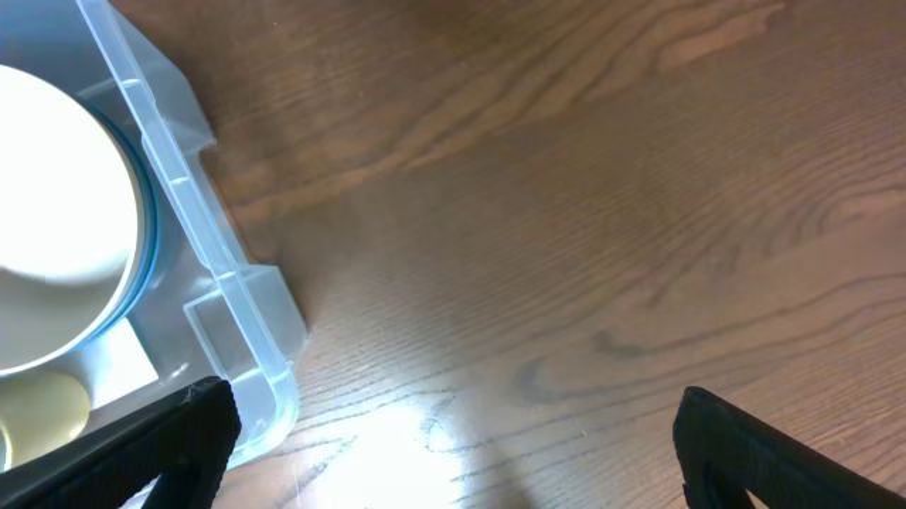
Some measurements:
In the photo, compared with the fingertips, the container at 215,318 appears higher.
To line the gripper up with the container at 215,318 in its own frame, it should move 0.177m left and 0.117m down.
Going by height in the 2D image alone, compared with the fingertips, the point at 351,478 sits lower.
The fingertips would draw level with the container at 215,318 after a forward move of 0.219m.
